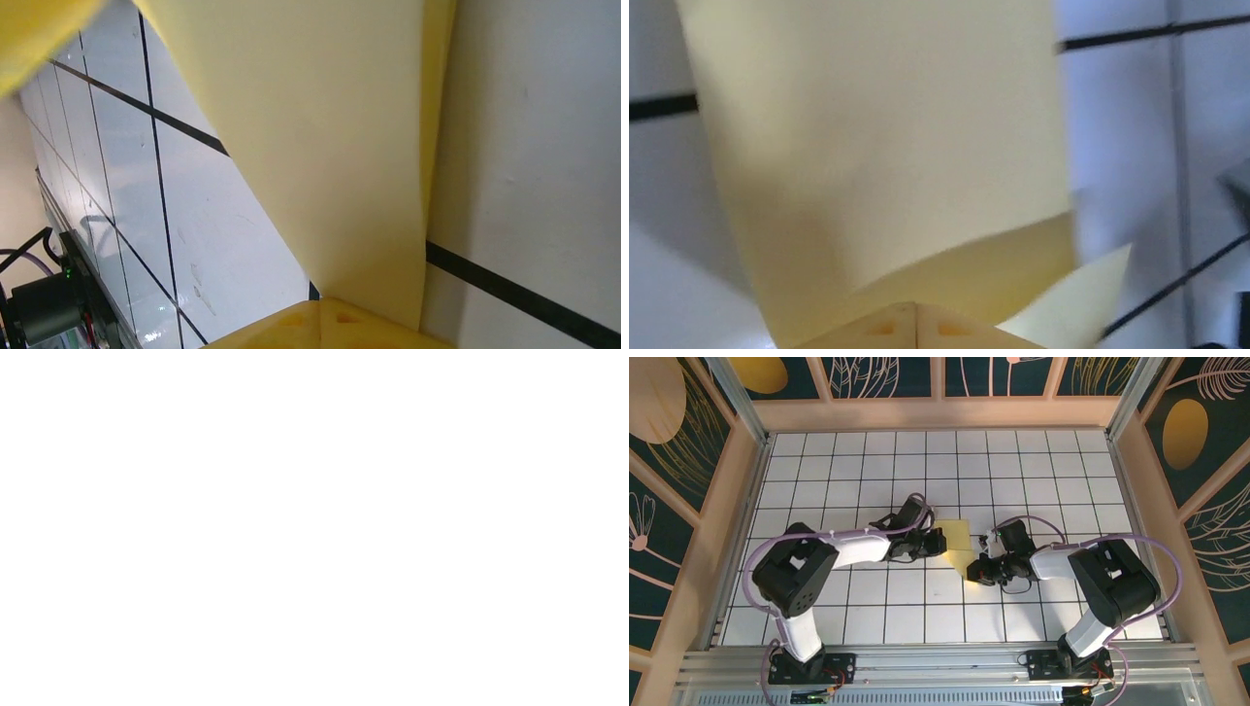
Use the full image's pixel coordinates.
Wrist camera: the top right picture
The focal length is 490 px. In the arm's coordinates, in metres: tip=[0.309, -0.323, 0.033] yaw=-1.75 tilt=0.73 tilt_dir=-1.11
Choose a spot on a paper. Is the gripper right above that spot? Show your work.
Paper: at (871, 76)
Going straight down, the gripper lands at: (854, 295)
Offset right in the picture ≈ 0.005 m
Offset up in the picture ≈ 0.050 m
Picture right, in the arm's axes = (cos(yaw), sin(yaw)) = (cos(-1.75), sin(-1.75)) = (-0.178, -0.984)
Picture up, in the arm's axes = (-sin(yaw), cos(yaw)) = (0.984, -0.178)
Move = offset right × picture right + offset up × picture up = 0.005 × (-0.178, -0.984) + 0.050 × (0.984, -0.178) = (0.048, -0.014) m
New position = tip + move = (0.309, -0.323) + (0.048, -0.014) = (0.357, -0.337) m
Length of the move = √(0.048² + (-0.014)²) = 0.050 m
Lined up (within 0.02 m)? 0.050 ≥ 0.02, so no
